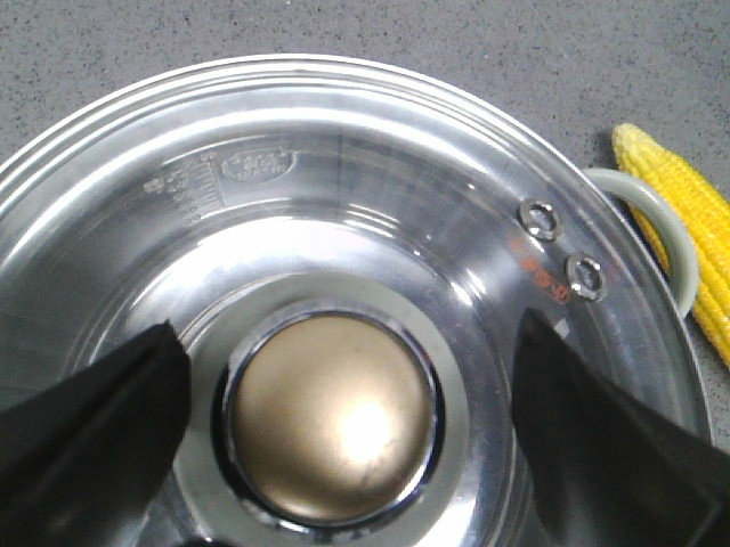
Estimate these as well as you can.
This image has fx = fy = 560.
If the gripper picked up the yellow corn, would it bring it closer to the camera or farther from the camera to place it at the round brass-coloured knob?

closer

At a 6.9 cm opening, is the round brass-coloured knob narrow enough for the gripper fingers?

yep

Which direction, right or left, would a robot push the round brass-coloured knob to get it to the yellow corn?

right

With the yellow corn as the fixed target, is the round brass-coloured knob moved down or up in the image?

up

